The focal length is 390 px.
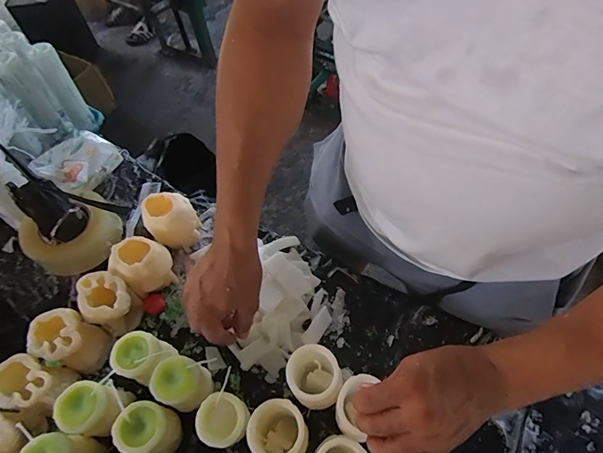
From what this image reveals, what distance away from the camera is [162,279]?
0.59m

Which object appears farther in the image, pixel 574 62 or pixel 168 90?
pixel 168 90

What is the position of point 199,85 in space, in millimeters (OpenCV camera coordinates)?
(-533, -739, 2088)

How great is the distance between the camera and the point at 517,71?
0.595ft

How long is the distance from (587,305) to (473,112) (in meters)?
0.24

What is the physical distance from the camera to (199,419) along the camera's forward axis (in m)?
0.41

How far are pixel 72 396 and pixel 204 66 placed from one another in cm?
203.0

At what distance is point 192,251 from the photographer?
0.65 m

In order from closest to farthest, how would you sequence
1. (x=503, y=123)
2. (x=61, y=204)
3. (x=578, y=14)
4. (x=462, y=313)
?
(x=578, y=14) → (x=503, y=123) → (x=462, y=313) → (x=61, y=204)

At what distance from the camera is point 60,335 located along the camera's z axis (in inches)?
19.95

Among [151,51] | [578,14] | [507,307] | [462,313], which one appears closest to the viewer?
[578,14]

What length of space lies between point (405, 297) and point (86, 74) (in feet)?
6.25

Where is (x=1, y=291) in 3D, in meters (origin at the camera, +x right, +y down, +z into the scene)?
(-0.475, 0.104, 0.643)

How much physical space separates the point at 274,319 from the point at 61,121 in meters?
0.64

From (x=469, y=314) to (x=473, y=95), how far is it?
15.82 inches

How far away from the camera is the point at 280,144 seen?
17.80 inches

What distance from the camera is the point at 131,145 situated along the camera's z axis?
1.87m

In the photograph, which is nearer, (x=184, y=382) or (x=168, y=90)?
(x=184, y=382)

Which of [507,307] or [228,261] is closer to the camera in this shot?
[228,261]

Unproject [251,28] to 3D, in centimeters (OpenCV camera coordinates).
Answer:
(-4.6, -18.8, 37.5)

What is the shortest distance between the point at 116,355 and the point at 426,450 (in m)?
0.35

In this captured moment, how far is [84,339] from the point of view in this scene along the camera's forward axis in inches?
20.13

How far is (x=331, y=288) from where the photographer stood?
0.59 m
